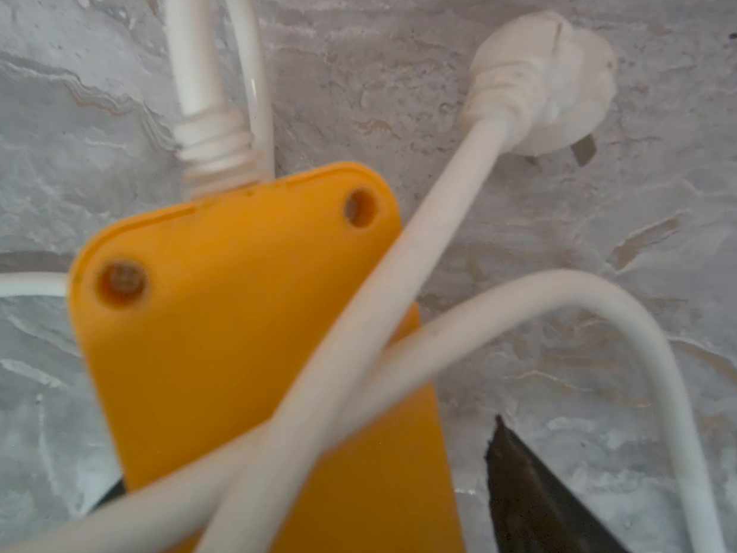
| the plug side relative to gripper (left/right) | right |
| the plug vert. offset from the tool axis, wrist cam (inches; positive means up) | +3.0 |
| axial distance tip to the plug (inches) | 1.5 |
